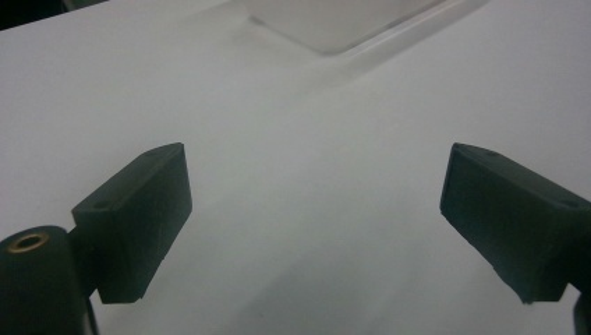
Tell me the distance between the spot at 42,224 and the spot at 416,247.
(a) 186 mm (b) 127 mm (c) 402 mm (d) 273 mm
a
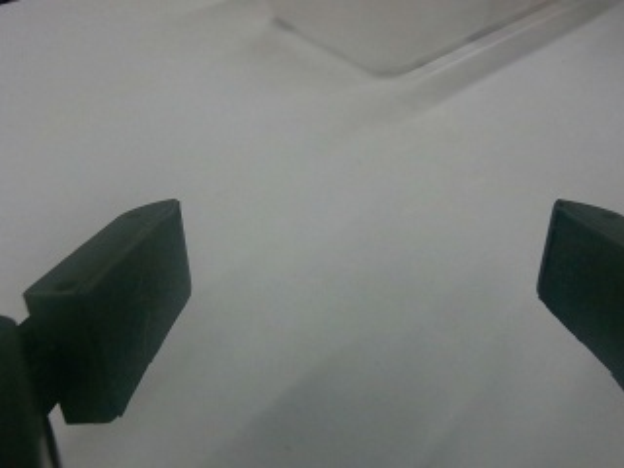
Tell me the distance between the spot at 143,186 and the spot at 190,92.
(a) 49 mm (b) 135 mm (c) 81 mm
c
